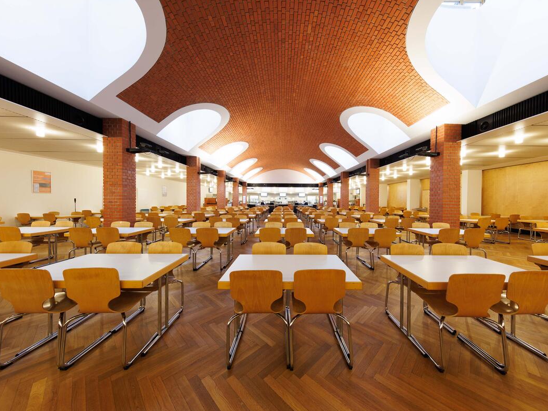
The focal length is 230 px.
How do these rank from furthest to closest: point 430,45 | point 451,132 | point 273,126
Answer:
point 273,126 > point 451,132 > point 430,45

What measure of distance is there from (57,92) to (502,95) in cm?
909

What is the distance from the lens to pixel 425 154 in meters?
6.45

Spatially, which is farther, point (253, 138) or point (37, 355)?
point (253, 138)

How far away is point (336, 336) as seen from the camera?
2595 mm

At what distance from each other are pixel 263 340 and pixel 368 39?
589 cm

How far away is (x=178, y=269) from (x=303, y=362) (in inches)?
150

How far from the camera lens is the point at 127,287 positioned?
82.5 inches

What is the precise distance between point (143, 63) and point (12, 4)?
1.83m

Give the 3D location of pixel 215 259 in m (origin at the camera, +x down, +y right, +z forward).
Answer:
(1.39, -1.49, 6.15)

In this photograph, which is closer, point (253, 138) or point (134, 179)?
point (134, 179)

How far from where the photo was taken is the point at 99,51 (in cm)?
528

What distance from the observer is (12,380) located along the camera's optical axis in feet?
6.93

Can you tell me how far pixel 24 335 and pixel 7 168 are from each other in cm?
1082

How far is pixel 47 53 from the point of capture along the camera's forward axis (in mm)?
4491

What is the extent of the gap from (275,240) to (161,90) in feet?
16.2

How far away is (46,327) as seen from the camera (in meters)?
2.96

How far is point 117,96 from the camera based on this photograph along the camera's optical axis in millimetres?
5779

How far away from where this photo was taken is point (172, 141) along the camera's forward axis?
950cm

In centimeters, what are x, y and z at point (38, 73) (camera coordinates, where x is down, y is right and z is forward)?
(-230, -409, 433)

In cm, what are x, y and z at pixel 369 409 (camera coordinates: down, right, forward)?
(152, 72, 171)

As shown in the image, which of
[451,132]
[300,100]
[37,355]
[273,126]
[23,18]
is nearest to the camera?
[37,355]

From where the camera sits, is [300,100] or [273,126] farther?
[273,126]
